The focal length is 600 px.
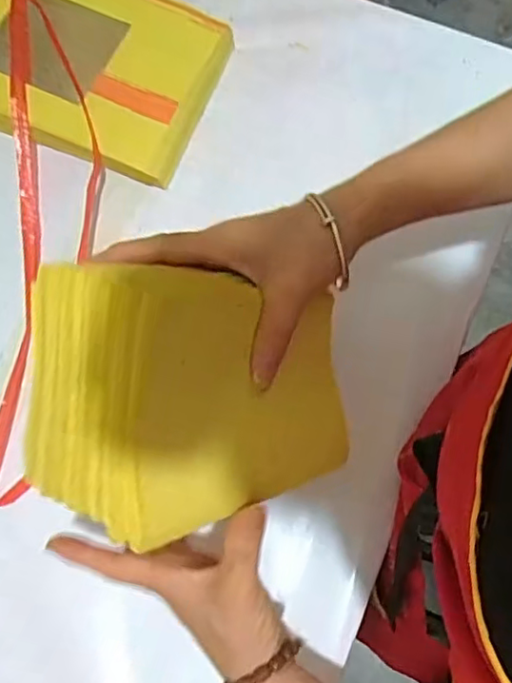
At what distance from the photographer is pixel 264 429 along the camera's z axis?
332 mm

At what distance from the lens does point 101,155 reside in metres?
0.515

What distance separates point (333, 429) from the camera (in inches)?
14.95

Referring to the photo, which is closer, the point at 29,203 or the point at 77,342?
the point at 77,342

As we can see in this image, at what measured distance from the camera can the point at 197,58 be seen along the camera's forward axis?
542mm

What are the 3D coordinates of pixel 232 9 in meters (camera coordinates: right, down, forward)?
(-0.018, -0.308, 0.584)

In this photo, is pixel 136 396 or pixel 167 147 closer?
pixel 136 396

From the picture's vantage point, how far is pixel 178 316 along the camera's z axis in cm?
26.8

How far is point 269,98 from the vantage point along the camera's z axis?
1.828ft

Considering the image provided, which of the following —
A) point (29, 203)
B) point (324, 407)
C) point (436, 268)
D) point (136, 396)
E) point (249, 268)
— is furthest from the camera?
point (29, 203)

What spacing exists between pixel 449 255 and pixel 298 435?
0.737 ft

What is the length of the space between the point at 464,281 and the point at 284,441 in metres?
0.233

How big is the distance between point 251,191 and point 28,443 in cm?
33.2

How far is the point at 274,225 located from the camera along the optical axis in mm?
333

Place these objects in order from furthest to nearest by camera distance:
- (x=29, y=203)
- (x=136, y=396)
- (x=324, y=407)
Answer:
1. (x=29, y=203)
2. (x=324, y=407)
3. (x=136, y=396)

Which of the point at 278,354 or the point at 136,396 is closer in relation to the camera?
the point at 136,396

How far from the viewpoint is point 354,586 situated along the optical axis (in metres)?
0.437

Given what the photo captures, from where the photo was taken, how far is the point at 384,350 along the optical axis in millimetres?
492

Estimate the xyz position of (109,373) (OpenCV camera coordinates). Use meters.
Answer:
(-0.062, 0.015, 0.268)

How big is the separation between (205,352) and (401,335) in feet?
0.826

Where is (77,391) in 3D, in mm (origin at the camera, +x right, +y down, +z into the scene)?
(-80, 24, 284)

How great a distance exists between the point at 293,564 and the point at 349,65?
1.462ft

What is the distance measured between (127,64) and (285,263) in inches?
12.60
